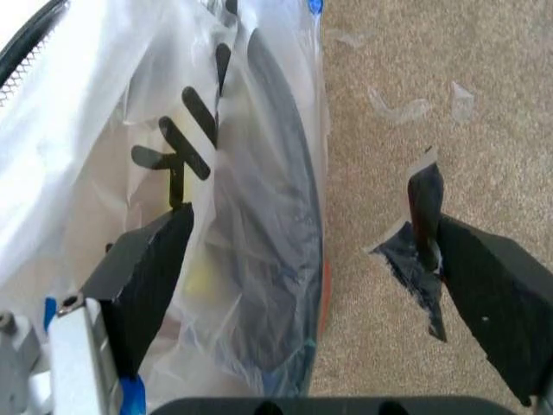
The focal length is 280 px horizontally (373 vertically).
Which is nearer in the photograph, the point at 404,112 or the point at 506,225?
the point at 506,225

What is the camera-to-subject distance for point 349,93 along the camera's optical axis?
37.1 cm

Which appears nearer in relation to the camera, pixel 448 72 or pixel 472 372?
pixel 472 372

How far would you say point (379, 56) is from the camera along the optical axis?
36.7 cm

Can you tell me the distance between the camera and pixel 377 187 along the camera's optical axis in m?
0.340

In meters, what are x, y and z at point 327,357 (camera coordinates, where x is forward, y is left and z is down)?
(0.324, -0.063, 0.129)

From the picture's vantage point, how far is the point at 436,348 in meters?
0.294

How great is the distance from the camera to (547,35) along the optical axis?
0.312 metres

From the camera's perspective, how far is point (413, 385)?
0.968ft

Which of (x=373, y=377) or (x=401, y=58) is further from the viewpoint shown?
(x=401, y=58)

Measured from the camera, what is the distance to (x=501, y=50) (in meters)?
0.324

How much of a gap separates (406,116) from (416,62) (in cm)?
5.6

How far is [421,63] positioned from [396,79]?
0.106ft

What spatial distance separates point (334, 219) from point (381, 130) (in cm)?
10.2

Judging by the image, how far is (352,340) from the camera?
319mm

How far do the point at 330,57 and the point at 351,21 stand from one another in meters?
0.048

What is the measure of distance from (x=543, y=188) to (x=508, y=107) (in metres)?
0.075

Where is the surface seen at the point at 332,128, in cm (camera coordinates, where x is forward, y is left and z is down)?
(36.7, -7.7, -8.0)

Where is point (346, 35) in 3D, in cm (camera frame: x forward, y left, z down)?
(38.6, -10.1, -18.1)

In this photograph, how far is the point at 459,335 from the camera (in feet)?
0.954

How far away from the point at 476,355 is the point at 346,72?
290 mm
